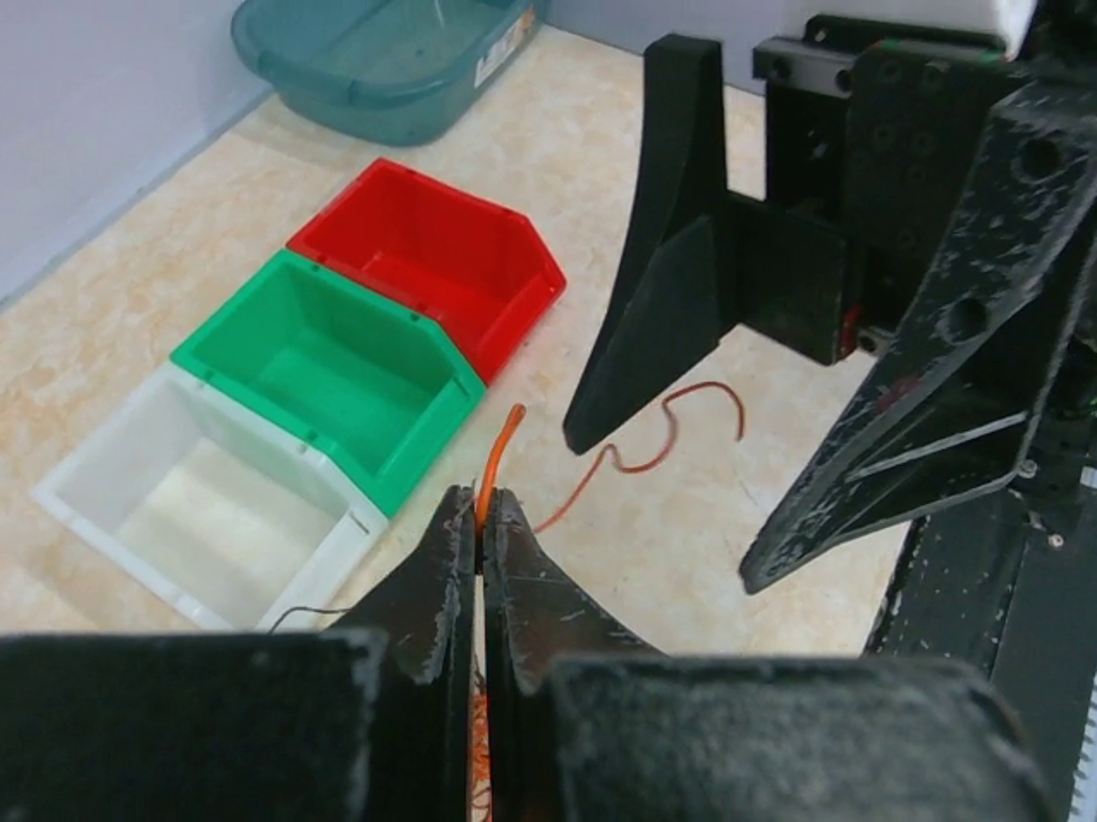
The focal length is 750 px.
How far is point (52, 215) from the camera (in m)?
0.665
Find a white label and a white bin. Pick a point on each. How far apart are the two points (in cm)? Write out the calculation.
White label: pixel (516, 31), depth ≈ 76.0 cm
White bin: pixel (214, 504), depth ≈ 52.6 cm
Gap across the image ≈ 50.9 cm
Depth gap = 76.0 − 52.6 = 23.4 cm
Total distance = √(gap across the image² + depth gap²) = √(50.9² + 23.4²) = 56.0 cm
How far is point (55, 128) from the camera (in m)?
0.629
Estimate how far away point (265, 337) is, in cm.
56.9
